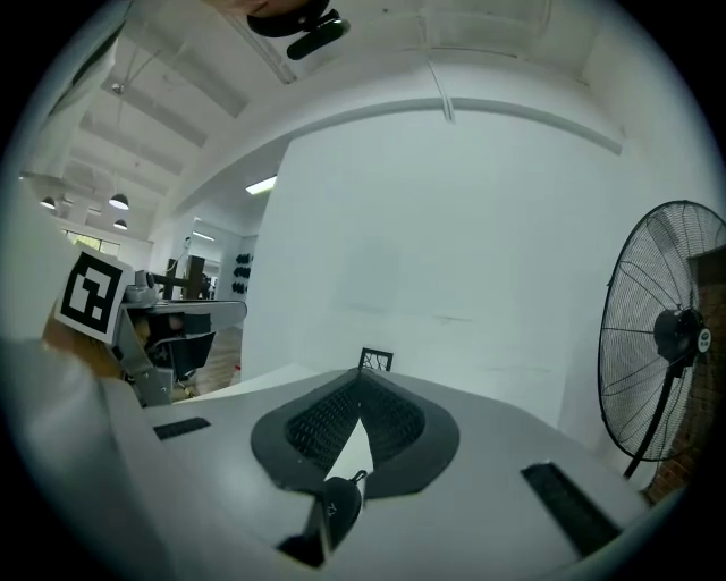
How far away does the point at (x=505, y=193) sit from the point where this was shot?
~50.2 cm
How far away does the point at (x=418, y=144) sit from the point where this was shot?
~65.6 cm
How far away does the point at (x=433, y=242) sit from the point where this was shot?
~57.7 cm
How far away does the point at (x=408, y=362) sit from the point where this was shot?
~54.3 cm
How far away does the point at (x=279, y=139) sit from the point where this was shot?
~101.0 cm
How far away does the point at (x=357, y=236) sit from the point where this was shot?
~68.3 cm
